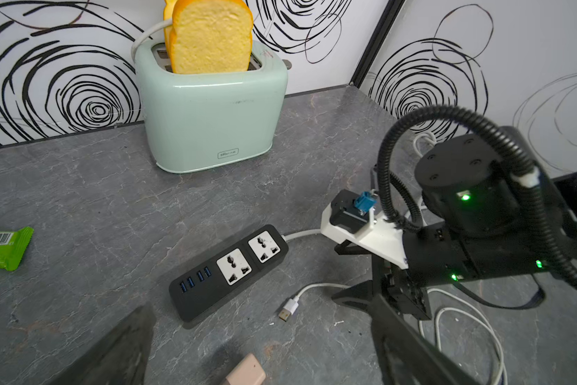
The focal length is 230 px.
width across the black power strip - 5.2 cm
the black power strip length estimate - 15.5 cm
